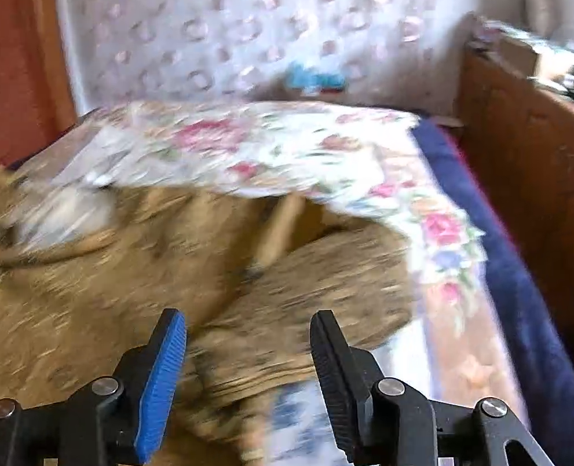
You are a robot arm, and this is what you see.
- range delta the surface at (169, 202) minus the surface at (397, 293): 9.3 cm
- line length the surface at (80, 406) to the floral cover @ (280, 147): 108.4 cm
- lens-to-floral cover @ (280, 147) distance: 110.1 cm
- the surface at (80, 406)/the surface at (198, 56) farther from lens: The surface at (198, 56)
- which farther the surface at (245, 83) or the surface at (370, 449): The surface at (245, 83)
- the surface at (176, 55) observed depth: 185.2 cm
